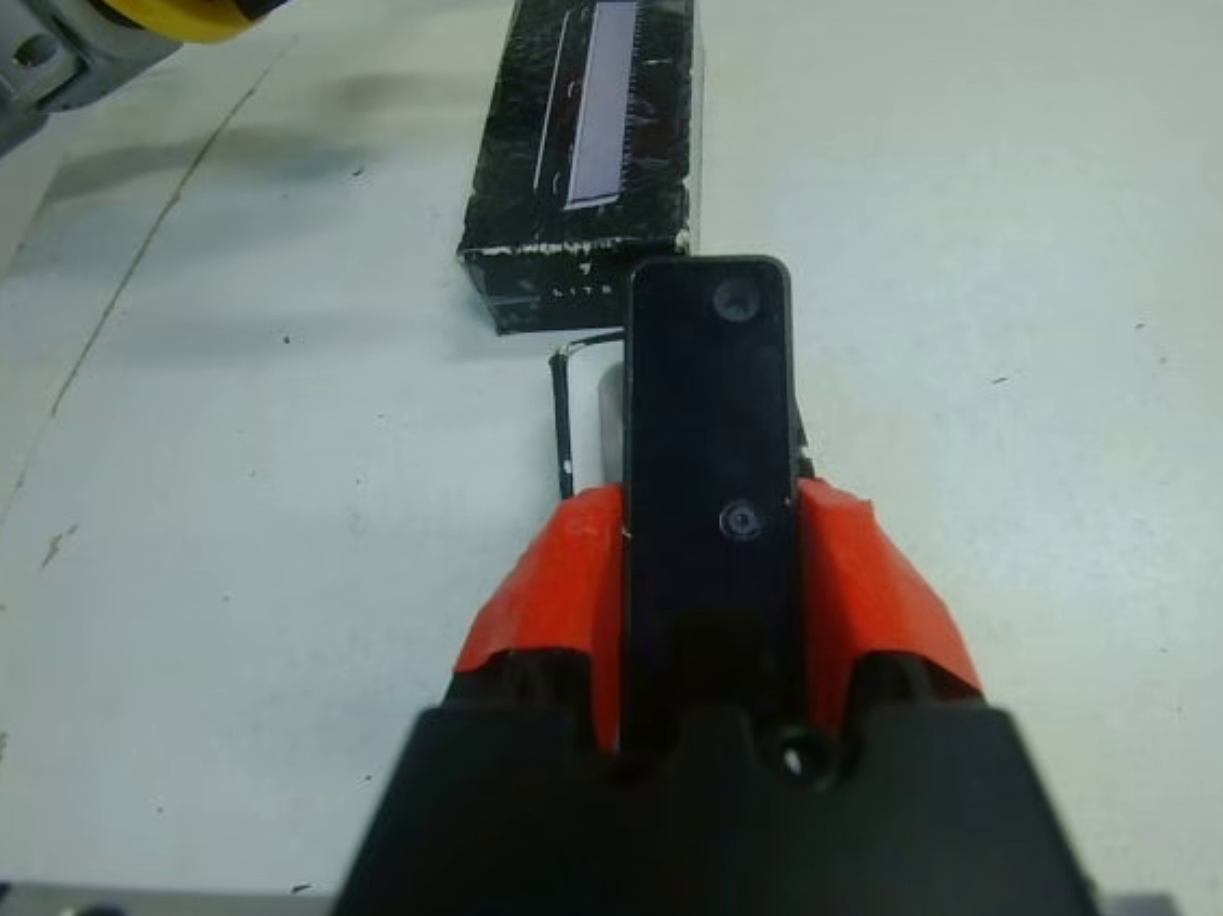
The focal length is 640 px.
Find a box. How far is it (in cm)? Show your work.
Position in the image: (586, 180)
Opposite edges: (478, 162), (696, 167)
Size in pixels = sqrt((696 - 478)^2 + (167 - 162)^2) = 218 px
True size ≈ 5.4 cm
Distance from the camera = focal length * true size / size in pixels = 640 * 5.4 / 218 = 15.9 cm
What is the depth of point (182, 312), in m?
0.186
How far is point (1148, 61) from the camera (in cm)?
18.9
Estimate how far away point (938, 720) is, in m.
0.061
